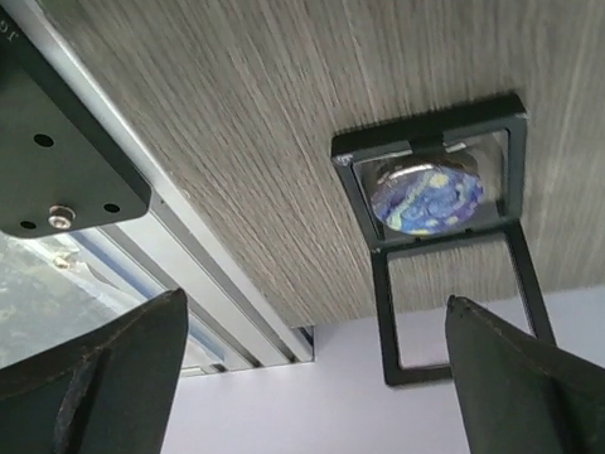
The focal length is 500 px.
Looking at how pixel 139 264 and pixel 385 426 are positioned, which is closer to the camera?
pixel 139 264

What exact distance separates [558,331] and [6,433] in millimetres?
337

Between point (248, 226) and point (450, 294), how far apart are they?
0.138 metres

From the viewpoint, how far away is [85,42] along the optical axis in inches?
6.01

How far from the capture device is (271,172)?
0.202m

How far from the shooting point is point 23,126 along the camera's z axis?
176 mm

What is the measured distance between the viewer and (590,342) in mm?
317

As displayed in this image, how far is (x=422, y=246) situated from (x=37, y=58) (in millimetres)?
170

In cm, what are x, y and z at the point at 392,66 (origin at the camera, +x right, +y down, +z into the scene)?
(2.9, -5.2, 16.0)

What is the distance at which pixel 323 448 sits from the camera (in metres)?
0.354

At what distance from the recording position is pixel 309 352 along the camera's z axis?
383 millimetres

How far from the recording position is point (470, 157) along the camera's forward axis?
0.183m

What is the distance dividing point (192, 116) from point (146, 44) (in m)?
0.030

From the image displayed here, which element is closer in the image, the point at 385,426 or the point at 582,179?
the point at 582,179

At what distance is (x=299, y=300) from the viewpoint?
0.303m

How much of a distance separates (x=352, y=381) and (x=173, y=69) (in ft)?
0.923

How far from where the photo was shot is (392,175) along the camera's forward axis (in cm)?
18.5

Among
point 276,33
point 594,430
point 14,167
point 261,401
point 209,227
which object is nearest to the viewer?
point 594,430

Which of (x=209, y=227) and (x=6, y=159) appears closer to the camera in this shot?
(x=6, y=159)

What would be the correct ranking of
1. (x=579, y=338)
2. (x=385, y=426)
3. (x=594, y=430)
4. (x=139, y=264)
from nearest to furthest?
(x=594, y=430) → (x=139, y=264) → (x=579, y=338) → (x=385, y=426)

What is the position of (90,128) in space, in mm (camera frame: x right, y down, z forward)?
(-75, -35, 179)

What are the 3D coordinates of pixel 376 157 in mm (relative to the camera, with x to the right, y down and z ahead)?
(27, -26, 181)

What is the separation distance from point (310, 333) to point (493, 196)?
224 millimetres
